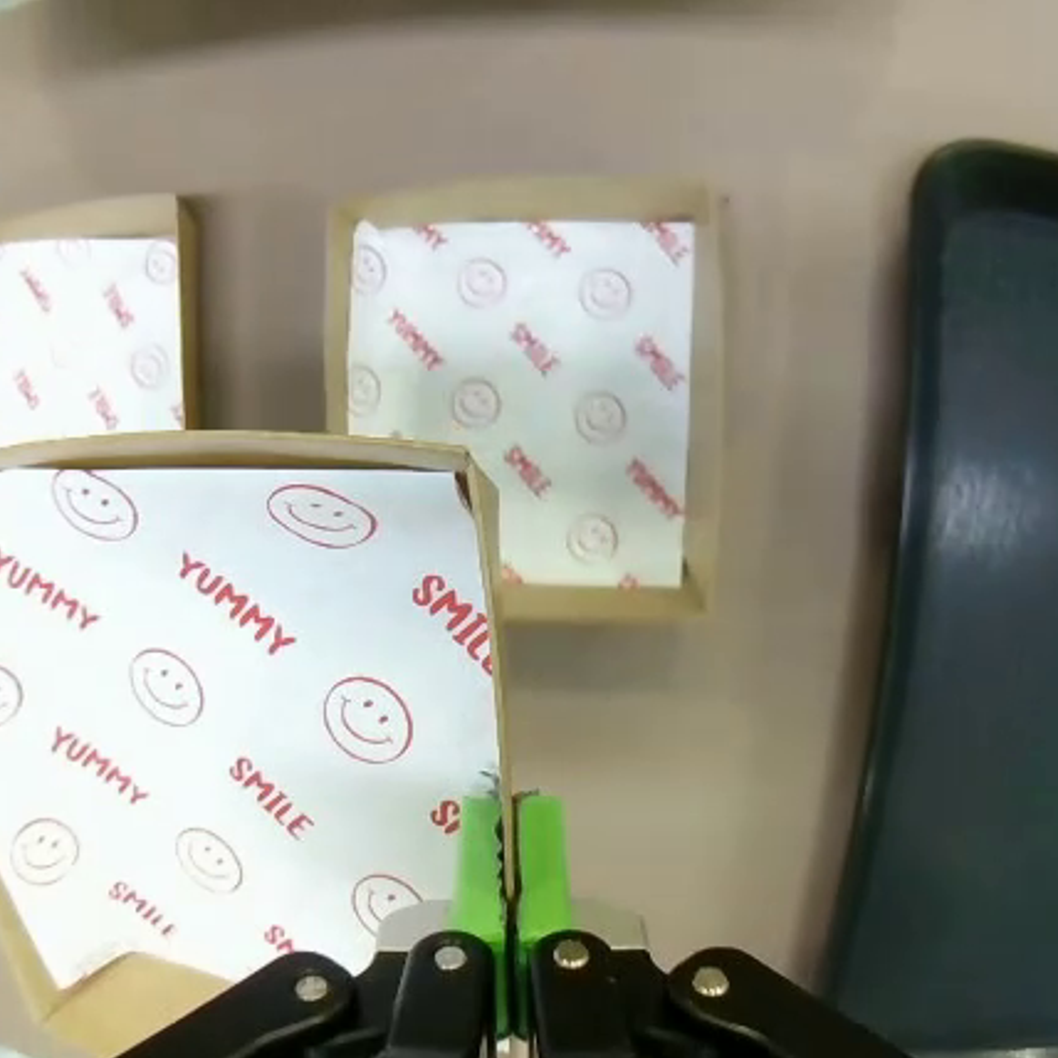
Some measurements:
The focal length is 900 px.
Query: width of the paper-lined box near column 527, row 322 (cm)? Answer in JSON.
Result: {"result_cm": 14.5}
Query: Estimate how far from the lens the paper-lined box near column 527, row 322 is. Answer in cm. Answer in JSON.
Result: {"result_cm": 30.8}
Query: the depth at the cardboard box near column 653, row 203 (cm)? Answer in JSON.
Result: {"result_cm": 29.0}
